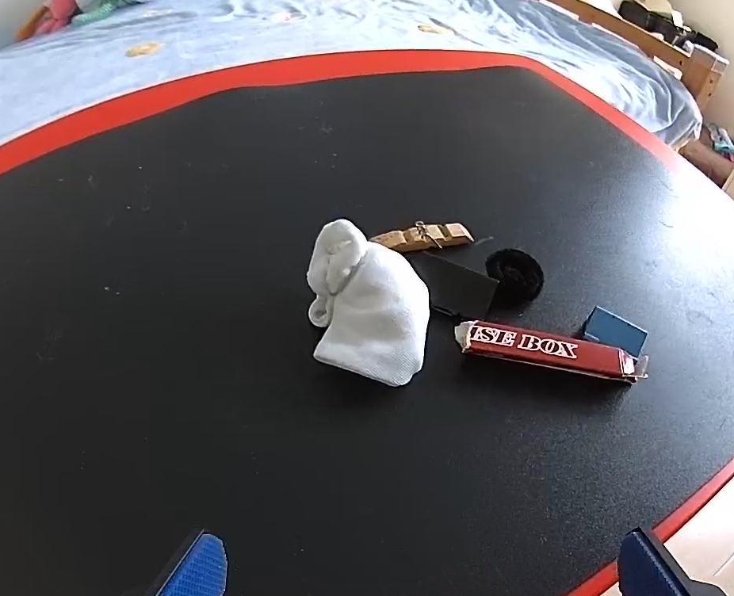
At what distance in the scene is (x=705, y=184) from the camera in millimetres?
397

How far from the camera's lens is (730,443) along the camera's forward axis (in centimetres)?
19.5

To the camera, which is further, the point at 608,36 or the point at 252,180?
the point at 608,36

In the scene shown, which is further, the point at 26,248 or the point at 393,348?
the point at 26,248

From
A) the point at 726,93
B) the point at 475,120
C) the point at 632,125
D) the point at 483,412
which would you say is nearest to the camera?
the point at 483,412

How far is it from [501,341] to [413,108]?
0.266 m

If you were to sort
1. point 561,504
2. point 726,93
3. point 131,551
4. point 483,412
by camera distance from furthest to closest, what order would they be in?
point 726,93 → point 483,412 → point 561,504 → point 131,551

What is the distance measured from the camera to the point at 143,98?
16.10 inches

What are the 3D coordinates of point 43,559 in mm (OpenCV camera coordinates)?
(-134, 93, 142)

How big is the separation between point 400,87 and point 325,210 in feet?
0.700

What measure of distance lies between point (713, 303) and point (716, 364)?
2.31 inches

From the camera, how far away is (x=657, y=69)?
812 mm

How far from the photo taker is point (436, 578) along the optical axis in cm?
15.1

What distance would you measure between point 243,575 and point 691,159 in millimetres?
1929

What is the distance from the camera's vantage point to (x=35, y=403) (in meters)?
0.190

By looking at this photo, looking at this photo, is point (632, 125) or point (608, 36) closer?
point (632, 125)

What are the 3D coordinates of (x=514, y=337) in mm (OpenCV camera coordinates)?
(66, 16, 211)

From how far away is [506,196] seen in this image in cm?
31.8

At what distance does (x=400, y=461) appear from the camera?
18.3 centimetres

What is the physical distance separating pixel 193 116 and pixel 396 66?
0.709ft

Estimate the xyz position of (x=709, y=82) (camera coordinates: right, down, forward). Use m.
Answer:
(0.672, -0.498, 0.765)

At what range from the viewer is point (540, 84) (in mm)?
496

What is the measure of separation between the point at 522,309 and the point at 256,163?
202 millimetres
